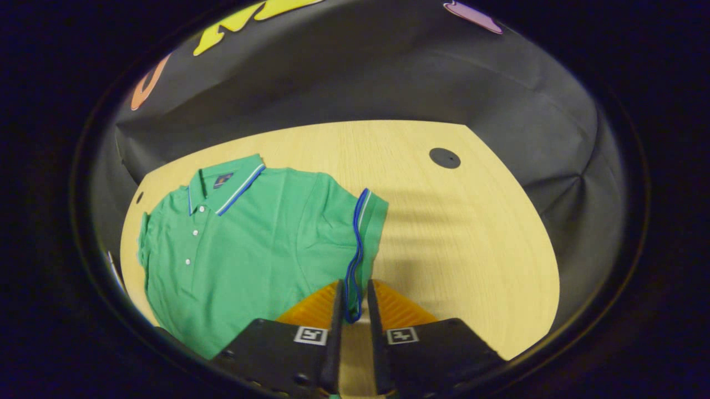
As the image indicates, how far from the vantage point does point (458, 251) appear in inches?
6.37

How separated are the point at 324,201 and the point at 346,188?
3.5 cm

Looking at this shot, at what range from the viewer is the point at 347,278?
0.477 ft

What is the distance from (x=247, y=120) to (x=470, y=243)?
496 millimetres

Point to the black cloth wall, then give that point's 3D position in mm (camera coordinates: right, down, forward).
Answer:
[360,72], at (9, -282, 246)

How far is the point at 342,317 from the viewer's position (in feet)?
0.29

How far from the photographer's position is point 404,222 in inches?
7.32

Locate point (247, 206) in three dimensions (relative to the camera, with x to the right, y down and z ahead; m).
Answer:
(-0.137, 0.003, 0.193)

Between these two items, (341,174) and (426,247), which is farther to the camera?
(341,174)

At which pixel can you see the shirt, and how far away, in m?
[249,249], 0.155 m

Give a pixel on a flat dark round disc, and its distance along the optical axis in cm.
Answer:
[445, 158], 25.6 cm

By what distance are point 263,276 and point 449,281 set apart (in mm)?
181

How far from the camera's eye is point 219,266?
140 mm

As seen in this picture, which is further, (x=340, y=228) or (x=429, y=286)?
(x=340, y=228)

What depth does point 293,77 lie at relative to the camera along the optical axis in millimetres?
244

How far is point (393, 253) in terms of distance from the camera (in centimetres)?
16.5

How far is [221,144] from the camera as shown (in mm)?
320

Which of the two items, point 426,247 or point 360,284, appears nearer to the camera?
point 360,284

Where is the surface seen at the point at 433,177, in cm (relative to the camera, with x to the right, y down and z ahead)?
(10.7, -4.2, 22.7)

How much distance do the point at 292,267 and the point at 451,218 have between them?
185 millimetres
